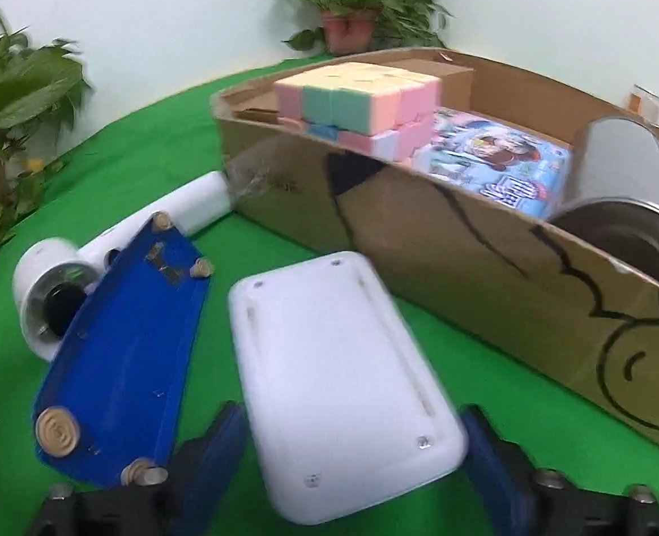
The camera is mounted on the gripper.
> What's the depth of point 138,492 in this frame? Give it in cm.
5.9
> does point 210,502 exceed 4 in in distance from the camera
no
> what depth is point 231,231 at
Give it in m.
0.223
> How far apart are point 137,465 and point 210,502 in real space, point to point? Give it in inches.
1.9
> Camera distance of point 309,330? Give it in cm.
12.7
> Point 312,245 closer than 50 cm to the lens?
yes
